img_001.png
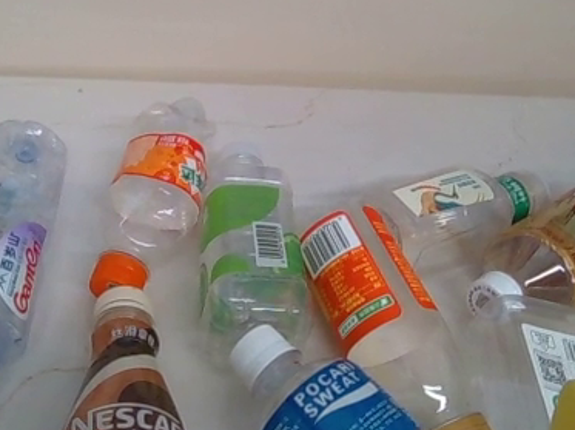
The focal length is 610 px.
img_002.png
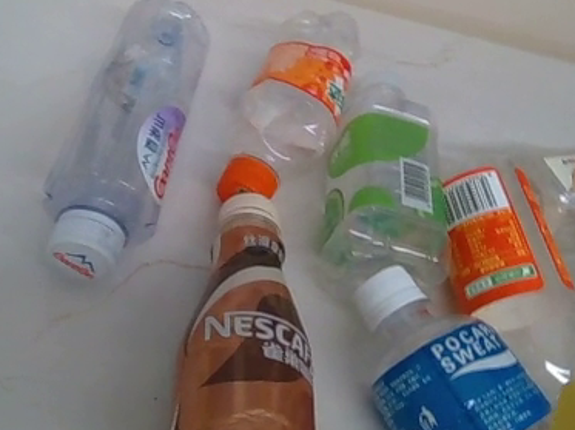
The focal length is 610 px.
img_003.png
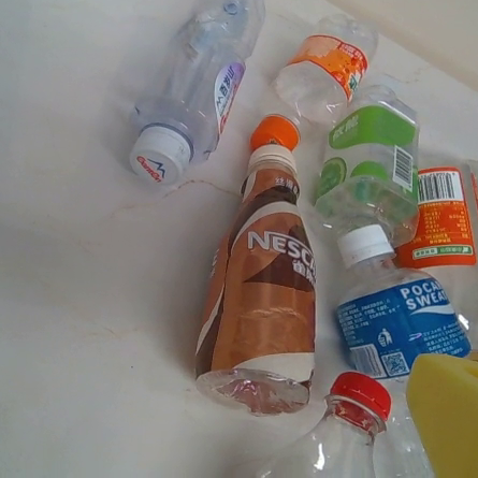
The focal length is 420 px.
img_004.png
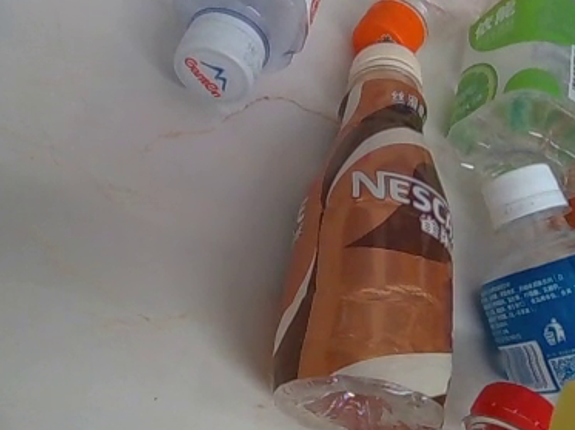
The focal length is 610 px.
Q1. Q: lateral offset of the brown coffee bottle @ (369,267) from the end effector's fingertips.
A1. 1.5 inches right

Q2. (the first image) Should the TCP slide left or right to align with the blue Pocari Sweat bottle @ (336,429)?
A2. right

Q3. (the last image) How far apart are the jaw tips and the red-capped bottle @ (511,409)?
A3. 6.1 inches

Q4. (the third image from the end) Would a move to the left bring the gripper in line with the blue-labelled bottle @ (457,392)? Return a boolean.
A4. false

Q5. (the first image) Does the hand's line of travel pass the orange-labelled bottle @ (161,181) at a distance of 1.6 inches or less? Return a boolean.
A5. false

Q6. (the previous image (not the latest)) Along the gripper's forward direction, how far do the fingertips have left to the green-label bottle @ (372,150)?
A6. 8.3 inches

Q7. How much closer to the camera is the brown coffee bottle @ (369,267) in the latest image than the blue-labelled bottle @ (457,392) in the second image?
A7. 2.2 inches

